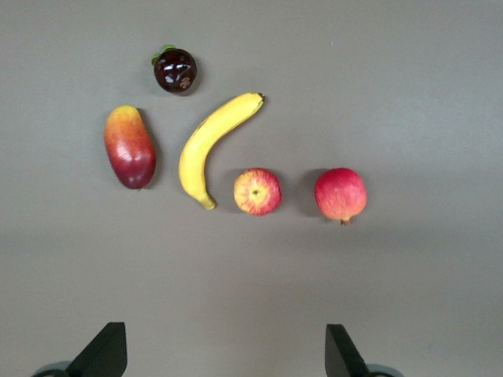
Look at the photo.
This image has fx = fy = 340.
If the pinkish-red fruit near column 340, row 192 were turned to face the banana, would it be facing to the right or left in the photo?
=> left
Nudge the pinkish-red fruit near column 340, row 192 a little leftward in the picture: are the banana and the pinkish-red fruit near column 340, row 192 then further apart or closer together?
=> closer together
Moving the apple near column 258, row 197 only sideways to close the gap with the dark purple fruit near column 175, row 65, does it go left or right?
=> left
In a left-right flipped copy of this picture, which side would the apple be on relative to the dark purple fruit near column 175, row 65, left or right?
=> left
